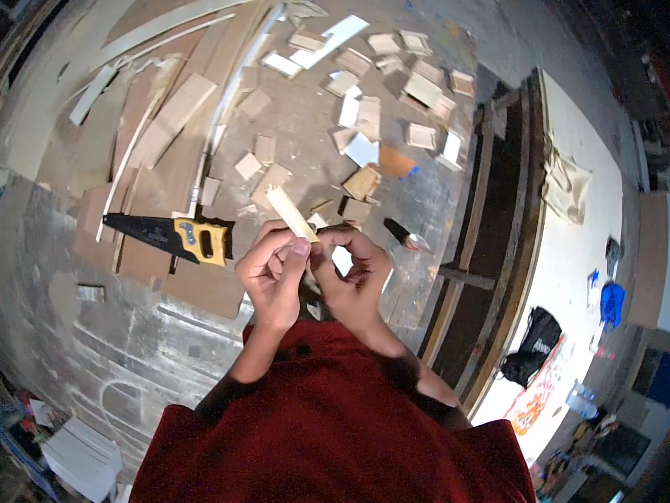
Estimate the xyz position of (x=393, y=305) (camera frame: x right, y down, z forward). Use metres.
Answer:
(0.160, 0.145, 0.707)

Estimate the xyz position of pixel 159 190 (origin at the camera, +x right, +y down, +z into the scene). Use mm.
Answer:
(-432, -151, 543)

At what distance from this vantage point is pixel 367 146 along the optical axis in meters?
0.65

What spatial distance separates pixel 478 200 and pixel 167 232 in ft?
5.04

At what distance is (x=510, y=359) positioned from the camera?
0.83m

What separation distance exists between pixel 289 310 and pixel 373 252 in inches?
4.11

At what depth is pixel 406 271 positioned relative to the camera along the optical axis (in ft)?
2.33

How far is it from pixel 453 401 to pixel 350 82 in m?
0.79

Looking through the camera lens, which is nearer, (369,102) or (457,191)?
(369,102)

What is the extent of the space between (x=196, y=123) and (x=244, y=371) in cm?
56.3

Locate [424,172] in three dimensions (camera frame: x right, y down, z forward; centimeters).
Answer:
(25.7, -22.2, 70.6)

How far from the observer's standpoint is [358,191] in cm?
67.6

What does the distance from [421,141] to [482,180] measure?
96.6cm

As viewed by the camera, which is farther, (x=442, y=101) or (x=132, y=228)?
(x=442, y=101)

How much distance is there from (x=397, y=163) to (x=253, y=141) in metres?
0.39

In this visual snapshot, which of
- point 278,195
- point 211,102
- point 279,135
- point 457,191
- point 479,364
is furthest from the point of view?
point 479,364

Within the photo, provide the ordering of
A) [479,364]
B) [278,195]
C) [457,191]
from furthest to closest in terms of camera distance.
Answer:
[479,364] > [457,191] > [278,195]

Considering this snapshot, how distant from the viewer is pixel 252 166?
0.62 metres

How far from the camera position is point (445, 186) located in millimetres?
721

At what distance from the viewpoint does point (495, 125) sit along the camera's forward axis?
1312 mm

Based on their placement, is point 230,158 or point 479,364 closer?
point 230,158

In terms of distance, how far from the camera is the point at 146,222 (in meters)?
0.55

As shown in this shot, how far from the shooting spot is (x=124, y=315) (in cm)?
112.2
